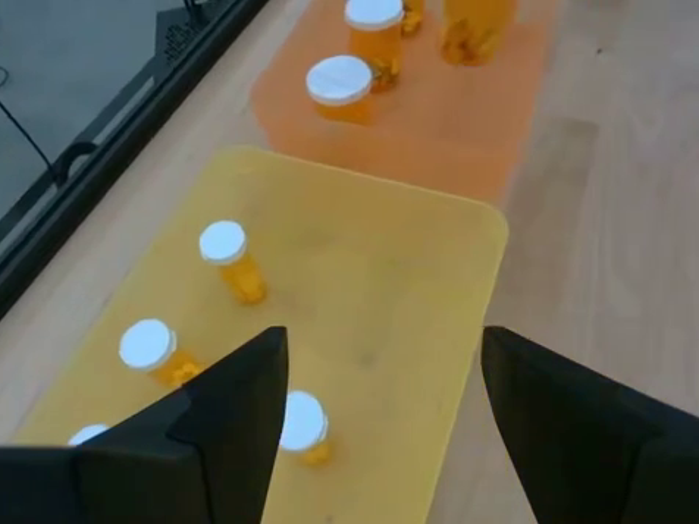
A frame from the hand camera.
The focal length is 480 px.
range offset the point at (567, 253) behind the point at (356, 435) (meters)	0.050
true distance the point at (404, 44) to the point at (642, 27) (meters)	0.214
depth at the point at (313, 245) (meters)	0.331
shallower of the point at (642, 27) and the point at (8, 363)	point at (8, 363)
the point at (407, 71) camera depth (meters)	0.426
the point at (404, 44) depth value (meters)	0.445
